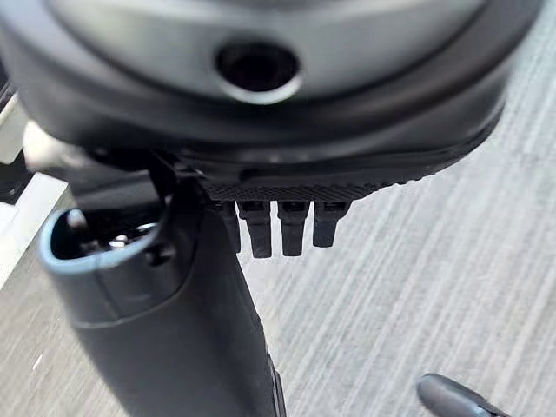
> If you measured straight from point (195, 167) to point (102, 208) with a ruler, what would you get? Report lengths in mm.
22 mm
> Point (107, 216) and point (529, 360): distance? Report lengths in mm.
702 mm
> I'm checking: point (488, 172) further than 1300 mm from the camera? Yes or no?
no
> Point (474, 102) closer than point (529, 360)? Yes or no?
yes
